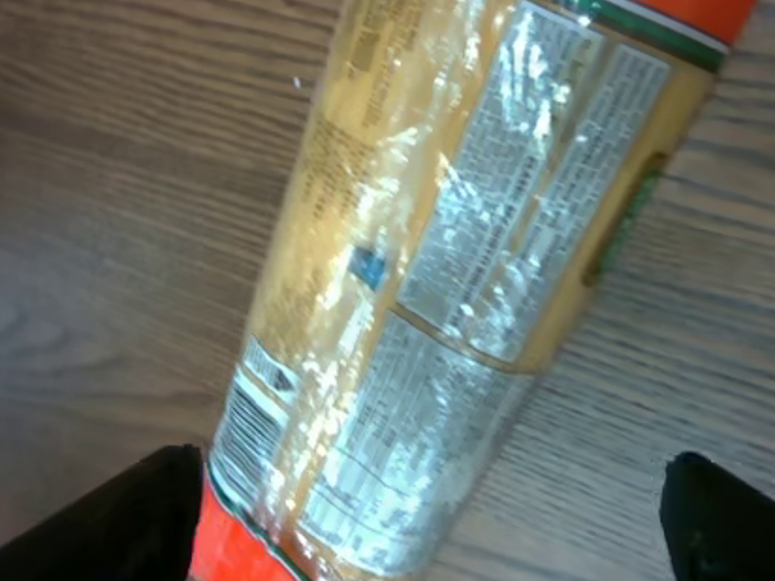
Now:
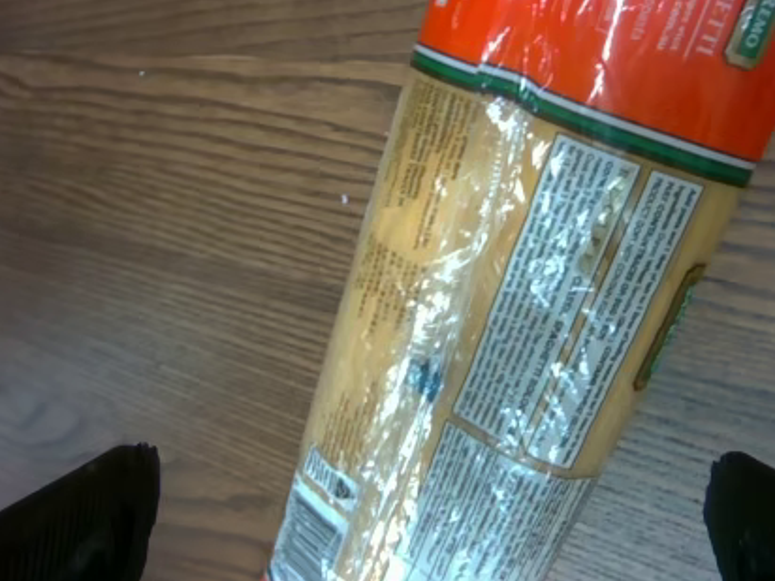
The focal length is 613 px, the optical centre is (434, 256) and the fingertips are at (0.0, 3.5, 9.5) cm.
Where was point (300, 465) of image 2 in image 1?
[240, 357]
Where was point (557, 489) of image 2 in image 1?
[498, 383]
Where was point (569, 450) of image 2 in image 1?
[512, 343]
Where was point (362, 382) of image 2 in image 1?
[304, 270]
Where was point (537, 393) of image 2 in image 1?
[482, 283]
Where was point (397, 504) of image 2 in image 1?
[337, 396]
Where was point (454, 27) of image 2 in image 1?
out of view
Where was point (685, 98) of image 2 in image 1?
out of view
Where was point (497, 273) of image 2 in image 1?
[448, 153]
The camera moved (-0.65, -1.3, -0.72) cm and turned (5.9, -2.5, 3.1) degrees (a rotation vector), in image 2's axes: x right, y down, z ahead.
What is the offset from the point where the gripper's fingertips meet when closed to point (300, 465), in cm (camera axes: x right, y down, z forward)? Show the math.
Same point in image 1: (240, 357)
Lens distortion: small
Corrected for the turn = (240, 357) rotated by (-5.9, 2.5, -3.1) degrees = (272, 431)
Parallax in y = 431 − 465 = -34 px
Pixels from centre = 431 − 256 = 175 px
Depth = (focal length × move down − pixels from centre × move ahead) ÷ parallax = (613 × (-1.3) − 175 × (-0.72)) ÷ (-34) = (-796.9 − (-126)) ÷ (-34) = -670.9 ÷ (-34) = 19.7 cm
Right of the camera = (x − centre x) × depth ÷ focal length = (300 − 434) × 19.7 ÷ 613 = -4.3 cm
Down from the camera = (y − centre y) × depth ÷ focal length = (465 − 256) × 19.7 ÷ 613 = 6.7 cm
Offset = (right, down, depth) − fingertips = (-4.3, 6.7, 19.7) − (0.0, 3.5, 9.5) = (-4.3, 3.2, 10.2) cm
Between the fingers? no
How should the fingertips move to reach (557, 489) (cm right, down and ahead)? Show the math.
Same point in image 1: (498, 383)
Lens distortion: small
Corrected for the turn = (498, 383) rotated by (-5.9, 2.5, -3.1) degrees = (536, 447)
Parallax in y = 447 − 489 = -42 px
Pixels from centre = 447 − 256 = 191 px
Depth = (focal length × move down − pixels from centre × move ahead) ÷ parallax = (613 × (-1.3) − 191 × (-0.72)) ÷ (-42) = (-796.9 − (-137.52)) ÷ (-42) = -659.38 ÷ (-42) = 15.7 cm
Right of the camera = (x − centre x) × depth ÷ focal length = (557 − 434) × 15.7 ÷ 613 = 3.2 cm
Down from the camera = (y − centre y) × depth ÷ focal length = (489 − 256) × 15.7 ÷ 613 = 6.0 cm
Offset = (right, down, depth) − fingertips = (3.2, 6.0, 15.7) − (0.0, 3.5, 9.5) = (3.2, 2.5, 6.2) cm
Between the fingers? no
